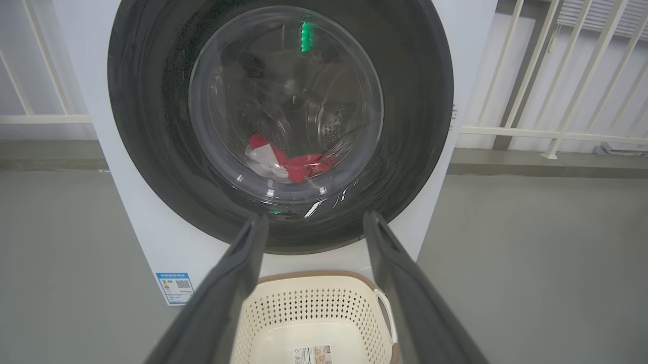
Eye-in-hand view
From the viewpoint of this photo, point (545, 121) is 1.29 metres away.
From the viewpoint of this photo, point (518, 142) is 1.37 metres away.
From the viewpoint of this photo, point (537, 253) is 0.90 metres away.
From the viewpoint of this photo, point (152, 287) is 0.58 metres away.
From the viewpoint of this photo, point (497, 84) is 1.22 metres away.
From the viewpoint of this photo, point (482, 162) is 1.36 metres away.
